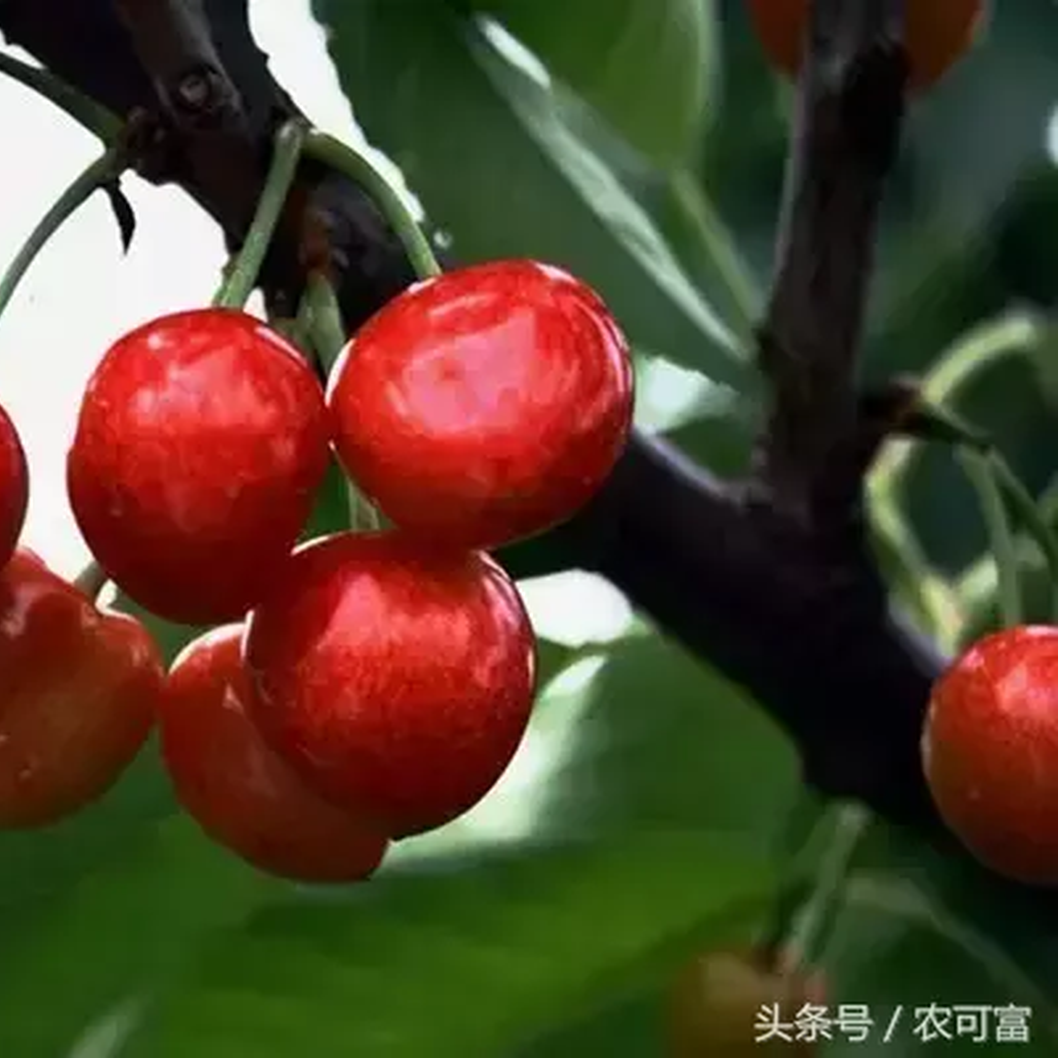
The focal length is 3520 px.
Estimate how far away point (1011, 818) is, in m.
0.293
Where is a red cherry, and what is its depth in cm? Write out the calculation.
Location: (197, 461)
Edge pixels: (173, 620), (223, 310)
Apparent size = √((223 - 173)² + (620 - 310)²) = 314 px
Physical size ≈ 2.2 cm
Depth = focal length × physical size / apparent size = 3520 × 2.2 / 314 = 24.7 cm
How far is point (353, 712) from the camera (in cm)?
24.7
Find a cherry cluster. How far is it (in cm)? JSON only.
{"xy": [220, 548], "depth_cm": 24.5}
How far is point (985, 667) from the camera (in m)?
0.299
